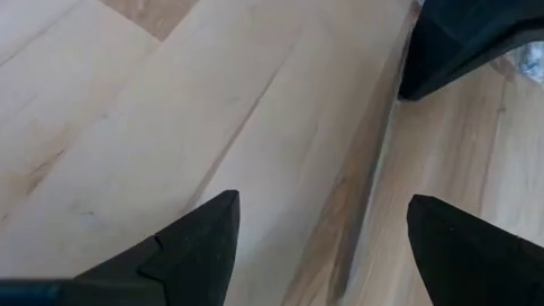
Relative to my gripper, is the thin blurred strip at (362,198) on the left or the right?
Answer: Right, as far as I can tell.
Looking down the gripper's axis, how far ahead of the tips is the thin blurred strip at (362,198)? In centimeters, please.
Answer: About 4.0 cm, forward only.
